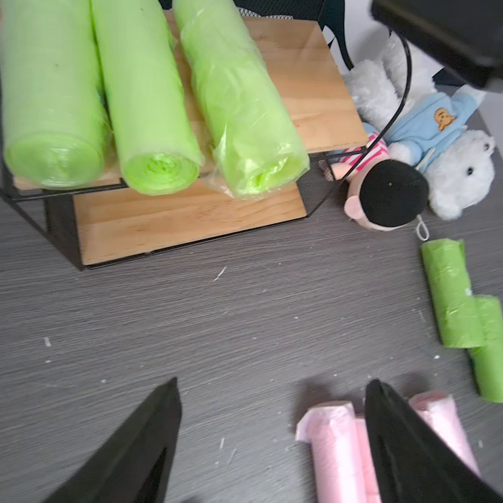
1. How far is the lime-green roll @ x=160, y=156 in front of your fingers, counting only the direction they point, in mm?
103 millimeters
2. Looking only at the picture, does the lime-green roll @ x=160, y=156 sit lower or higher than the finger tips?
Higher
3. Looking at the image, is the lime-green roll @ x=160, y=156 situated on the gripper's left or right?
Left
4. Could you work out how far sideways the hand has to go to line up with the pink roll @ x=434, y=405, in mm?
Right by 201 millimeters
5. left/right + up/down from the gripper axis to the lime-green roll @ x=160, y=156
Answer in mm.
Left by 62 millimeters / up by 56 millimeters
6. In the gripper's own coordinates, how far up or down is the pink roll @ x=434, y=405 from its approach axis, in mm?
Down by 231 millimeters
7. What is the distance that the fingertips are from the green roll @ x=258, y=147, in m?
0.138 meters
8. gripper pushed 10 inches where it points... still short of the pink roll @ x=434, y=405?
No
